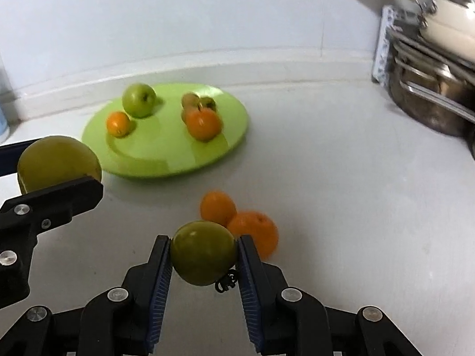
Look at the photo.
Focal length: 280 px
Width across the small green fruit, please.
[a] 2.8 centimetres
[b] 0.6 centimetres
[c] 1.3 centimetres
a
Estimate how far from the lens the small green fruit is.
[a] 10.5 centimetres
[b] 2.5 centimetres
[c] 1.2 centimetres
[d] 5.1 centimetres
a
